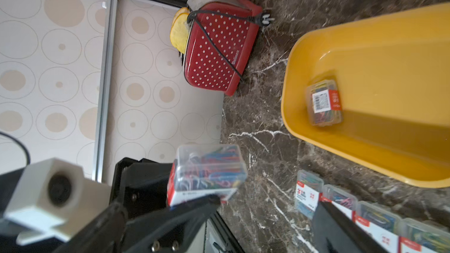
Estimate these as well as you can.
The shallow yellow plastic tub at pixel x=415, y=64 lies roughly thirty centimetres from the fingertips.
